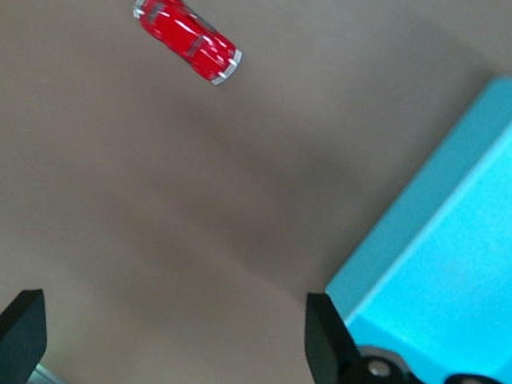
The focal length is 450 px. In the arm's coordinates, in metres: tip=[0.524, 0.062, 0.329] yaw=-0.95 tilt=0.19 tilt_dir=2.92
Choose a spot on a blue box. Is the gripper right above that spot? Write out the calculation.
Blue box: pixel (482, 244)
Going straight down, the gripper lands at: (238, 126)
Error right in the picture ≈ 0.266 m
Error up in the picture ≈ -0.126 m
Picture right, in the arm's axes = (cos(yaw), sin(yaw)) = (cos(-0.95), sin(-0.95)) = (0.582, -0.813)
Picture up, in the arm's axes = (-sin(yaw), cos(yaw)) = (0.813, 0.582)
Move = error right · picture right + error up · picture up = 0.266 · (0.582, -0.813) + (-0.126) · (0.813, 0.582) = (0.052, -0.290) m
New position = tip + move = (0.524, 0.062) + (0.052, -0.290) = (0.576, -0.228) m
Length of the move = √(0.052² + (-0.290)²) = 0.295 m
Lined up (within 0.02 m)? 0.295 ≥ 0.02, so no
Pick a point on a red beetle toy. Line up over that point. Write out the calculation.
Red beetle toy: pixel (189, 34)
Going straight down, the gripper lands at: (238, 126)
Error right in the picture ≈ -0.045 m
Error up in the picture ≈ 0.096 m
Picture right, in the arm's axes = (cos(yaw), sin(yaw)) = (cos(-0.95), sin(-0.95)) = (0.582, -0.813)
Picture up, in the arm's axes = (-sin(yaw), cos(yaw)) = (0.813, 0.582)
Move = error right · picture right + error up · picture up = -0.045 · (0.582, -0.813) + 0.096 · (0.813, 0.582) = (0.052, 0.092) m
New position = tip + move = (0.524, 0.062) + (0.052, 0.092) = (0.576, 0.154) m
Length of the move = √(0.052² + 0.092²) = 0.106 m
Lined up before moving (within 0.02 m)? 0.106 ≥ 0.02, so no
